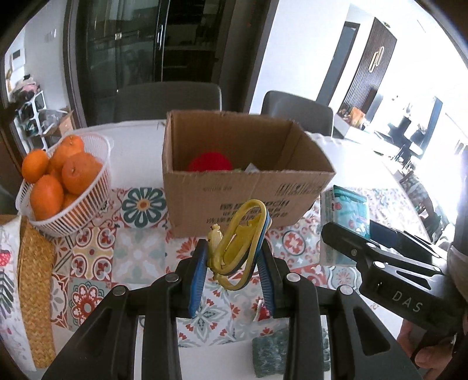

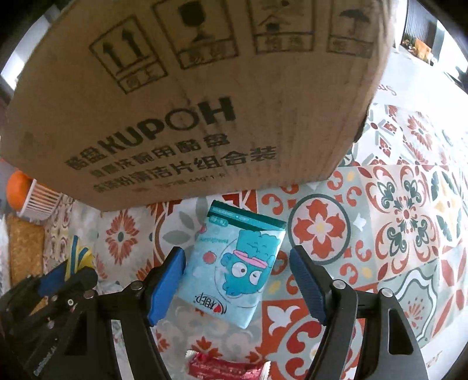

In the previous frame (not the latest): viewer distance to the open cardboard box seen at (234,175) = 188 mm
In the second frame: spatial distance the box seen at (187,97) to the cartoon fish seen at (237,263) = 87 mm
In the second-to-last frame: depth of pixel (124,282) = 221 mm
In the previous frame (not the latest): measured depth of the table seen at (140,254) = 255 mm
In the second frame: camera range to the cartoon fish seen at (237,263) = 99 mm
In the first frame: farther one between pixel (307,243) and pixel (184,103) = Pixel (184,103)
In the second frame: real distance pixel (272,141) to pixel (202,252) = 74 mm
